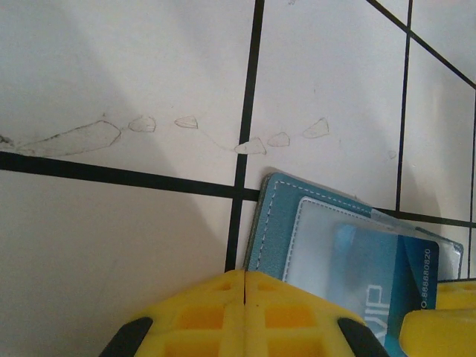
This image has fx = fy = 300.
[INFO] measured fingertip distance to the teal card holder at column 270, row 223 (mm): 23
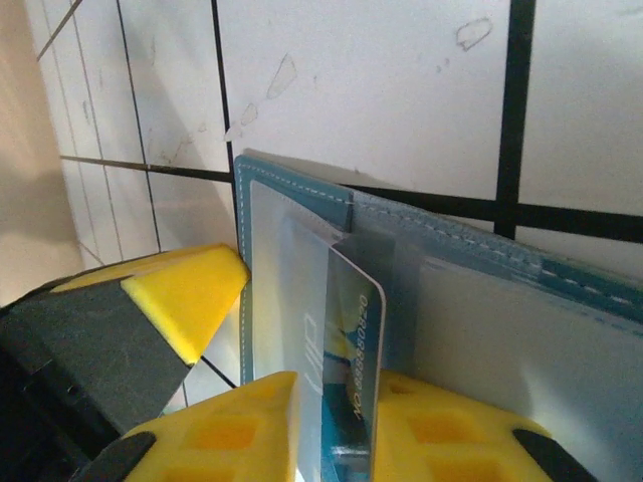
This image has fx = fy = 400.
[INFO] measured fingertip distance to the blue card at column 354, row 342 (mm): 19
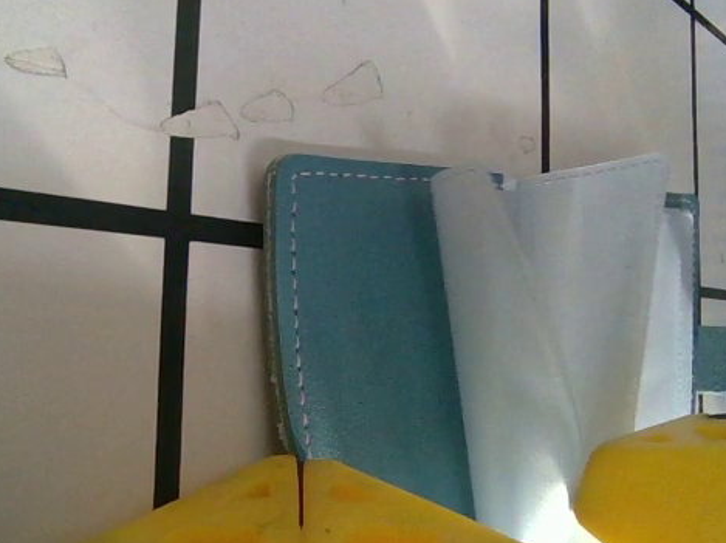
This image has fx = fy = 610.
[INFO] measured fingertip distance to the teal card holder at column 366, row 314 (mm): 31
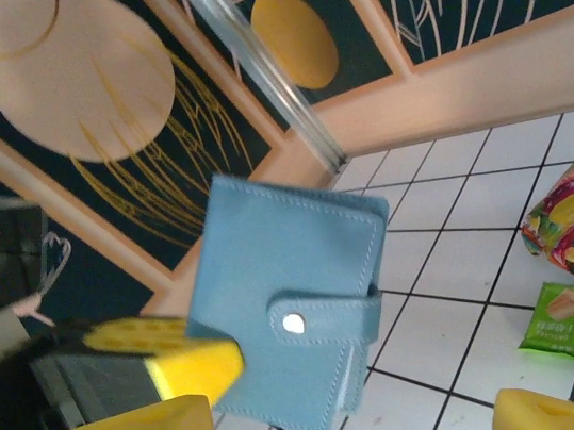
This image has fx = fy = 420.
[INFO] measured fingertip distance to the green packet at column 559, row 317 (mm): 317
